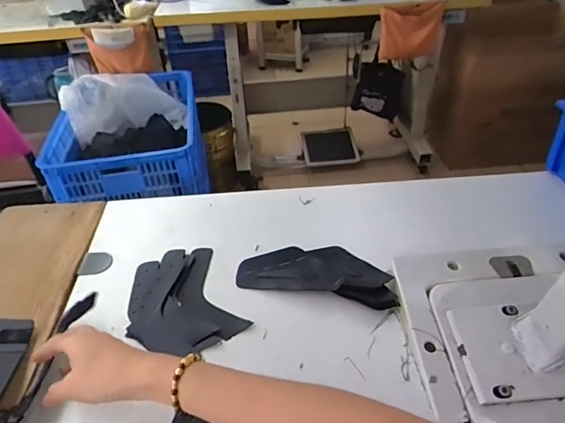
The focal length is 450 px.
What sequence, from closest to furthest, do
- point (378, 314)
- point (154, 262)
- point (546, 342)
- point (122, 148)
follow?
point (546, 342) → point (378, 314) → point (154, 262) → point (122, 148)

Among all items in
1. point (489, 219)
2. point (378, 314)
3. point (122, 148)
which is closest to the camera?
point (378, 314)

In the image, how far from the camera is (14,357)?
496 millimetres

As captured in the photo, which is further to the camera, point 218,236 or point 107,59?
point 107,59

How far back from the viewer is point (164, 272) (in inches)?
23.73

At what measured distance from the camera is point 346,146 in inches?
114.99

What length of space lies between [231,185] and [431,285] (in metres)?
2.238

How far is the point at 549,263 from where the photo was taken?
58.2 centimetres

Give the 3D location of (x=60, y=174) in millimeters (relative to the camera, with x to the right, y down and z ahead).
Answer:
(-651, -108, 1321)

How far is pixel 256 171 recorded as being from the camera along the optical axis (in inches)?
111.45

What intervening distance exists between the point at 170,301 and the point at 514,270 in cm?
43.9

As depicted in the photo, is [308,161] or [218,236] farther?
[308,161]

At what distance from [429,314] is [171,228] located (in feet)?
1.288

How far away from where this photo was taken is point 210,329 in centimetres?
53.1

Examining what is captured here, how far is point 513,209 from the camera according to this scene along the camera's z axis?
89.7 centimetres

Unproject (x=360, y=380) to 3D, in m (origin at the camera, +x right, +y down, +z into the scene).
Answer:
(0.083, 0.182, 0.480)

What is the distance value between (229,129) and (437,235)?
1626 mm

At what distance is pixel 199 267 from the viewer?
617mm

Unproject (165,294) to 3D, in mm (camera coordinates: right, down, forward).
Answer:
(-148, 105, 570)

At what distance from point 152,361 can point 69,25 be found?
182.2 cm

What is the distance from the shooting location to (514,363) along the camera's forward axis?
0.467m

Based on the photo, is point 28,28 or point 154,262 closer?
point 154,262

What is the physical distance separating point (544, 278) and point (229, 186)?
2.271 metres
